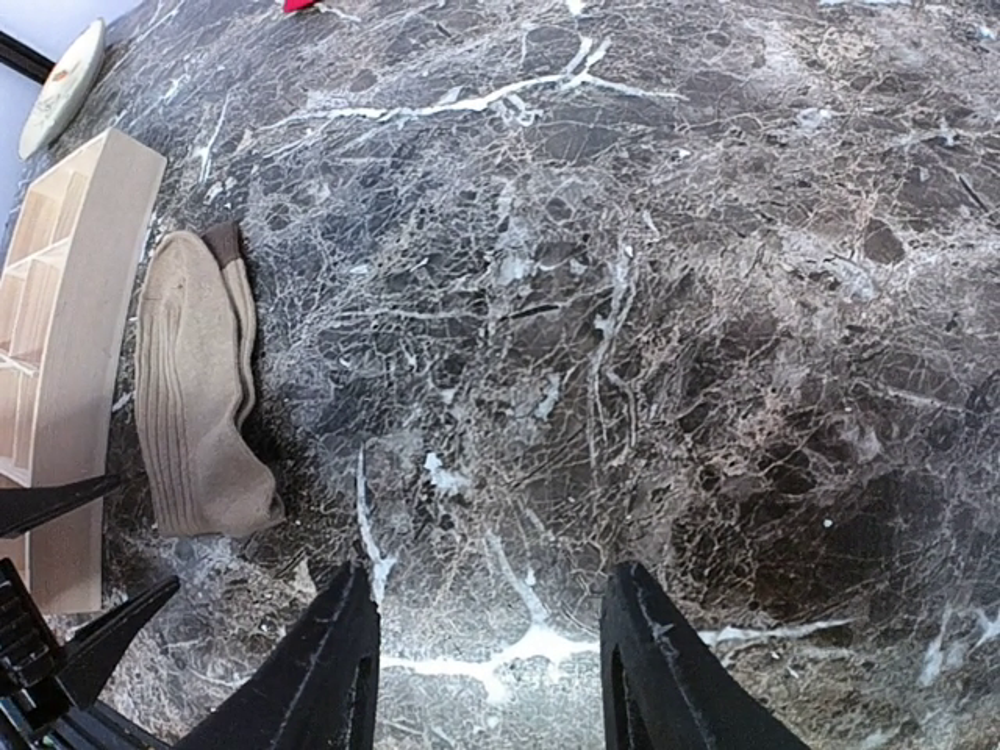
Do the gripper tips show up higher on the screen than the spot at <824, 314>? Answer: no
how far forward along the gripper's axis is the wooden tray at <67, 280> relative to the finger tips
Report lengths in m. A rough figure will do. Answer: 0.18 metres
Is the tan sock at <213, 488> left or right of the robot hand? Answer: left
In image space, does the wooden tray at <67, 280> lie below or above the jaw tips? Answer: above
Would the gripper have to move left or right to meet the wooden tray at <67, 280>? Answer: left
